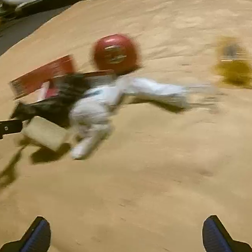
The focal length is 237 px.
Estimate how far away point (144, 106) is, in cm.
30.5
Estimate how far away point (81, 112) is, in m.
0.279
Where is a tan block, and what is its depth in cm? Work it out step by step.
Pixel: (46, 132)
Edge pixels: (39, 145), (50, 121)
Size in the image = sqrt((50 - 39)^2 + (145 - 121)^2) = 26 px
Real size: about 3.3 cm
Distance = focal length * real size / size in the image = 237 * 3.3 / 26 = 30.1 cm
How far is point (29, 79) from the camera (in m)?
0.411
